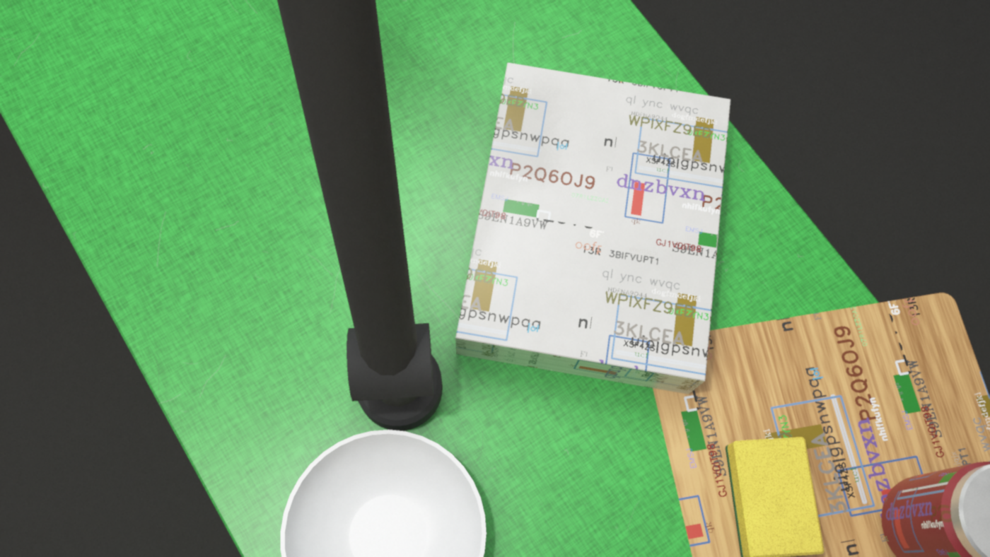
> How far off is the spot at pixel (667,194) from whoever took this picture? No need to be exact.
0.76 metres
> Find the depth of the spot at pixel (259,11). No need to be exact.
0.87 metres
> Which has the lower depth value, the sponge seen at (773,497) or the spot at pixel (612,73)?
The sponge seen at (773,497)
